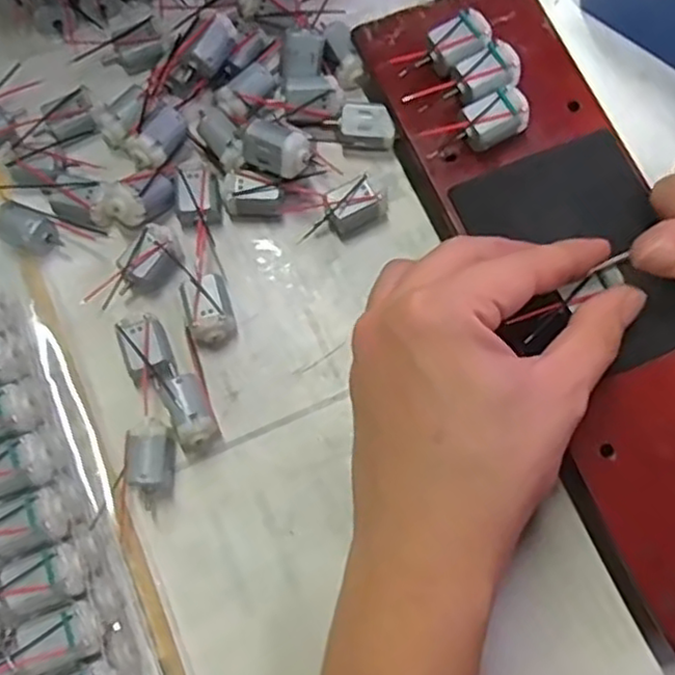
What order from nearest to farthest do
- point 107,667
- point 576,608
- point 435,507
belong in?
point 435,507 → point 107,667 → point 576,608

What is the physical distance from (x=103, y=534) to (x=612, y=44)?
1.084ft

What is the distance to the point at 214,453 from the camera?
0.969 ft

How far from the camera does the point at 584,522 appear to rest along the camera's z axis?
281 mm

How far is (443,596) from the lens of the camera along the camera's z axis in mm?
207

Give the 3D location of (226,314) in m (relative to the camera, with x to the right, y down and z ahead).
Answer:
(-0.048, -0.010, 0.302)

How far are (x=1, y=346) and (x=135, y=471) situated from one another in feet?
0.239

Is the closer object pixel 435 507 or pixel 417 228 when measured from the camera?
pixel 435 507

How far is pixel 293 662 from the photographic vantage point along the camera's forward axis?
0.266 metres

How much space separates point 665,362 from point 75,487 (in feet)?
0.792

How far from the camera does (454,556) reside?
208 millimetres

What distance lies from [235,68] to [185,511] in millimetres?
208

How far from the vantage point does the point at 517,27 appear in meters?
0.322

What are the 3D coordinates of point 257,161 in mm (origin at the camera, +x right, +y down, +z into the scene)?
(-35, -77, 314)

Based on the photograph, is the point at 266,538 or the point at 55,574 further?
the point at 266,538

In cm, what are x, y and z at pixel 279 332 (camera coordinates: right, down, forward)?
(-2.6, -0.2, 31.2)

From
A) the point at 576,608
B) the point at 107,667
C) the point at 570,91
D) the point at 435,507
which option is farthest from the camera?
the point at 570,91

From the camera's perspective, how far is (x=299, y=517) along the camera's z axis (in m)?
0.286

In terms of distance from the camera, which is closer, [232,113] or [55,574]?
[55,574]

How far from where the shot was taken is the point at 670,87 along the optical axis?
1.121 ft

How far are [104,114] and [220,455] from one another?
164 millimetres

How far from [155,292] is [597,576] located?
0.226 metres

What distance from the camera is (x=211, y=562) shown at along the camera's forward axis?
280 mm
